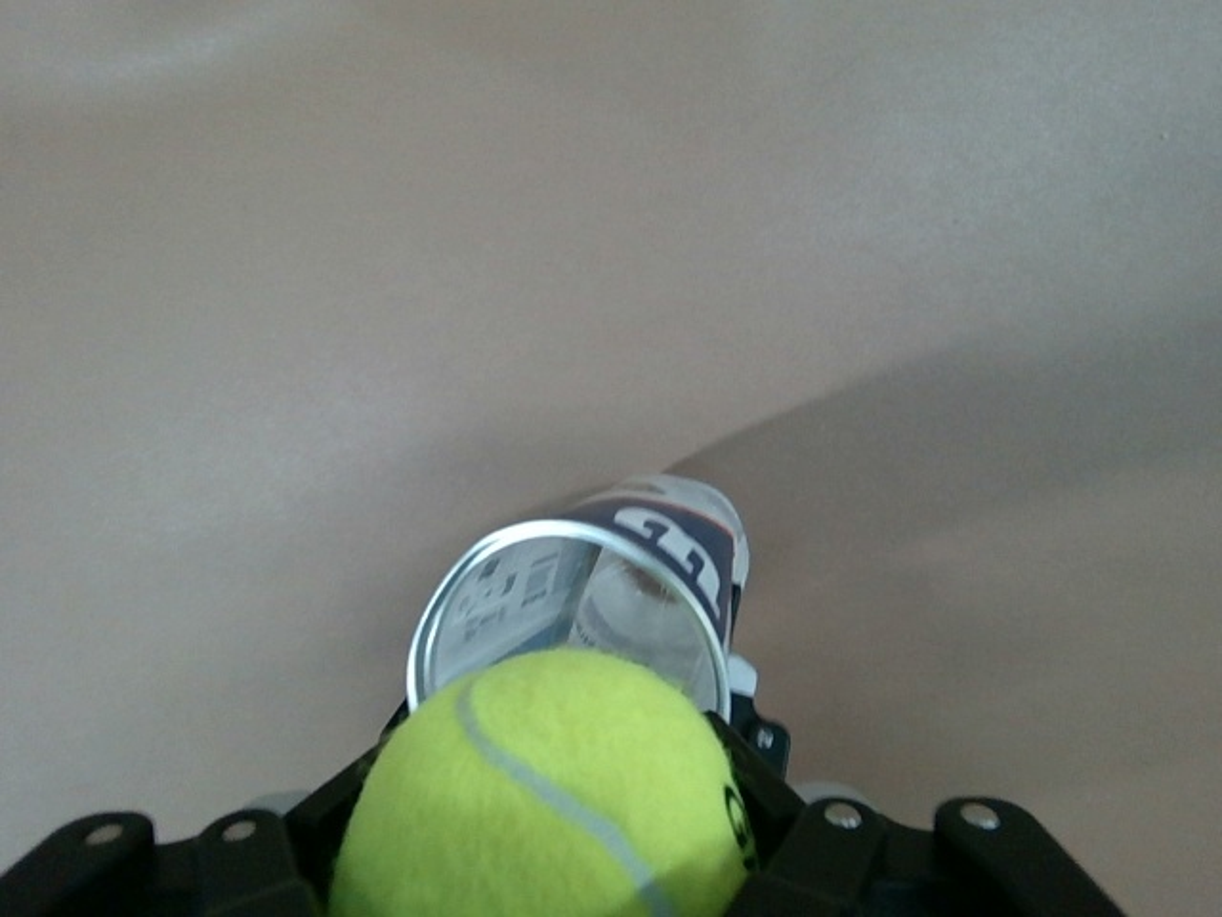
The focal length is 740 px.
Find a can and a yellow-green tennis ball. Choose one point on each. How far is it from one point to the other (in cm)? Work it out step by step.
Can: at (562, 587), depth ≈ 26.5 cm
Yellow-green tennis ball: at (558, 784), depth ≈ 9.5 cm
Offset in the image plane ≈ 1.2 cm
Depth offset = 26.5 − 9.5 = 17.0 cm
Straight-line distance = √(offset in the image plane² + depth offset²) = √(1.2² + 17.0²) = 17.0 cm
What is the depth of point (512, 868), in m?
0.09
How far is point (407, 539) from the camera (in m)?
0.39
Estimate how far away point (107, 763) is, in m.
0.45
